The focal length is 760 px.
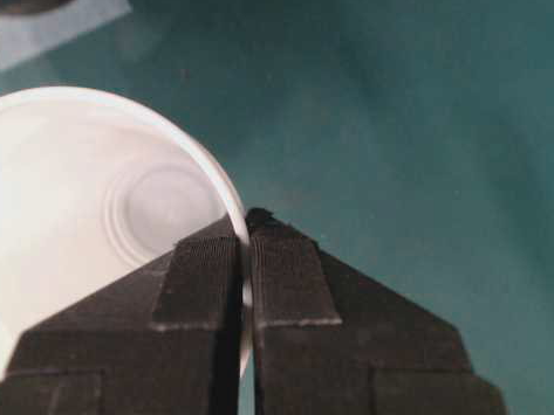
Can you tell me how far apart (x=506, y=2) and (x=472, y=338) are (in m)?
0.12

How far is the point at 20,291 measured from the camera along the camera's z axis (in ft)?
0.57

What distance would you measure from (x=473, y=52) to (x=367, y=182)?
59mm

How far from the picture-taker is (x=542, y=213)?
272 millimetres

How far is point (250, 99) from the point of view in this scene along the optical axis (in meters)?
0.27

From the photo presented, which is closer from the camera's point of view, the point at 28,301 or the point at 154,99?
the point at 28,301

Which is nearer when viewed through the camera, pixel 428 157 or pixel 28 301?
pixel 28 301

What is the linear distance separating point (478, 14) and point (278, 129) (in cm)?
8.0

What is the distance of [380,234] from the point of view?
273mm

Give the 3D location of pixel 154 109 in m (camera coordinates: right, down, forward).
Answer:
(-0.044, -0.035, 0.272)

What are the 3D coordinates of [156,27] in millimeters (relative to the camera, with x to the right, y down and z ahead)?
(-43, -64, 270)

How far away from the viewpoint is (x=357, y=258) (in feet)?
0.90

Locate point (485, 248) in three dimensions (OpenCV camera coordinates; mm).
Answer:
(74, 15, 273)

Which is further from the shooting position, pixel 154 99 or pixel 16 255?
pixel 154 99

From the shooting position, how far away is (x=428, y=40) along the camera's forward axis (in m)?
0.27

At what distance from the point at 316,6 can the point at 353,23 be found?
14 mm

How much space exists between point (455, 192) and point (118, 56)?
0.424ft

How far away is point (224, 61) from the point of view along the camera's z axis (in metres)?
0.27

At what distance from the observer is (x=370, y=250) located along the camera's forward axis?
0.899ft

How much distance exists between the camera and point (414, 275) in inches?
10.79
